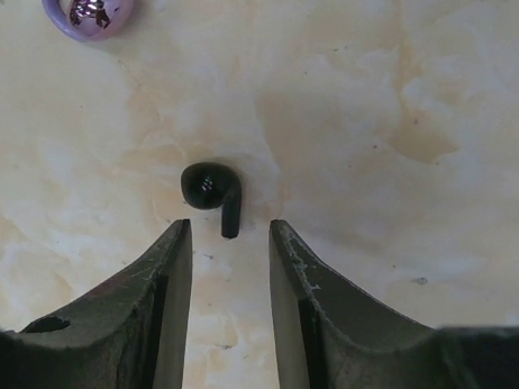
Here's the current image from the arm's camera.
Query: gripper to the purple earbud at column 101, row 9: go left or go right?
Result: Left.
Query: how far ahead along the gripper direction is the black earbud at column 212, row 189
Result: 1.3 centimeters.
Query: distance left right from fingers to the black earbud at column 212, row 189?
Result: Left 0.5 centimeters.
